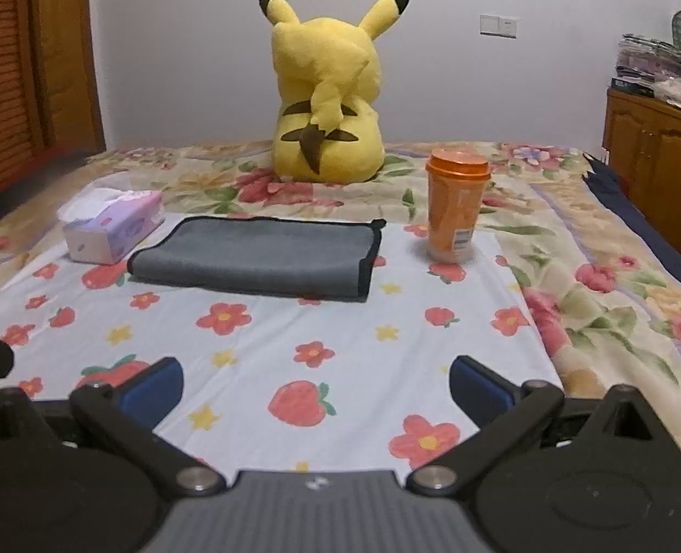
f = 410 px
- depth diff the spot at pixel column 603, row 13 - the spot at pixel column 3, row 236: 0.72 m
- the spot at pixel column 511, row 6 observed depth: 1.39 m
- depth of the spot at pixel column 539, row 121: 1.65 m
- distance from camera to the spot at pixel column 523, row 73: 1.55 m
- camera-to-spot at pixel column 388, row 125 distance: 1.76 m
